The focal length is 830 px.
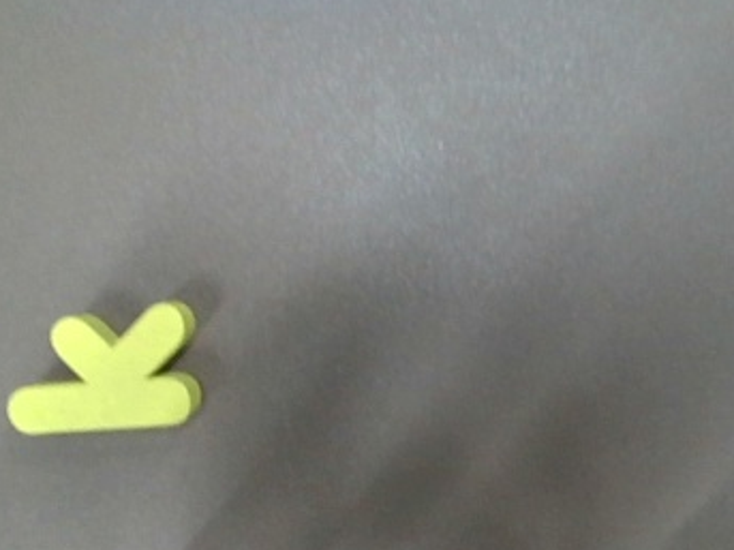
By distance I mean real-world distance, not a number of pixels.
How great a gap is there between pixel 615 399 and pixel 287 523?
67mm

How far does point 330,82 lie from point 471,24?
2.7 cm

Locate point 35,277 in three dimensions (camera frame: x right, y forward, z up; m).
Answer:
(-0.061, 0.159, -0.001)

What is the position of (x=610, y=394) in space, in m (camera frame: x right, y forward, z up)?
(0.046, 0.151, -0.022)

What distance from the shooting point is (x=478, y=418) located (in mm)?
153

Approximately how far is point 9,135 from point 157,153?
2.7cm

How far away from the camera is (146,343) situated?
0.493 ft

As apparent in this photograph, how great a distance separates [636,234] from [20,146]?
114 millimetres

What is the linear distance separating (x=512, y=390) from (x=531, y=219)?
0.105 feet

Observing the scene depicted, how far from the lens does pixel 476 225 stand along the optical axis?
153mm

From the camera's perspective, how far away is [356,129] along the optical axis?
154mm

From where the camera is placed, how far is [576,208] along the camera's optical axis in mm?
151

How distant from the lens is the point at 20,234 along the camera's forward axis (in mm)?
159

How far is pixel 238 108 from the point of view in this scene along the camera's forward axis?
0.156 m

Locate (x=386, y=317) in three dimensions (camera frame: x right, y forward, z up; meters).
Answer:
(0.004, 0.154, -0.008)

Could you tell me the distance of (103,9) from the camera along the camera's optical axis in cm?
15.7

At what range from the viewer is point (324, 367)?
0.510 feet
